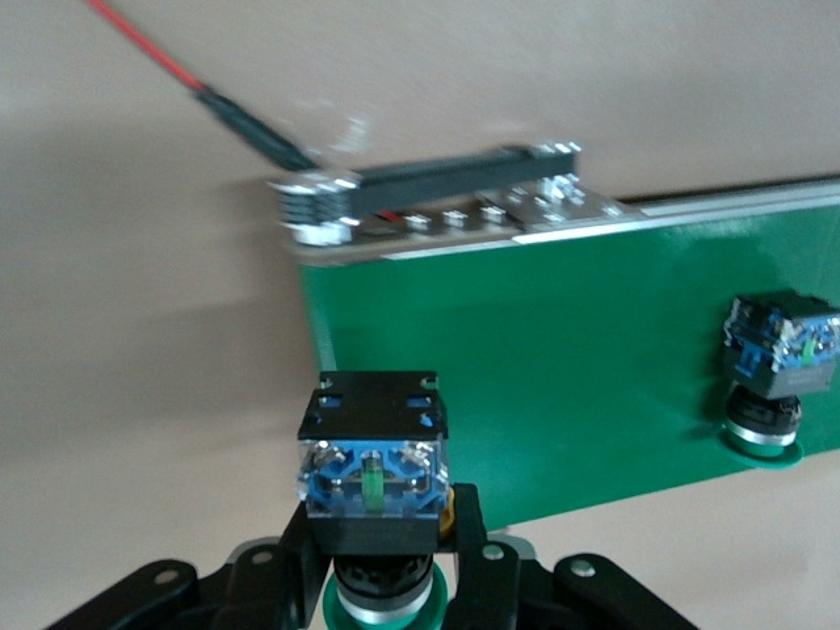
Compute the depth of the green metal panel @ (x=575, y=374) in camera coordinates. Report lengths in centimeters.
22.0 centimeters.

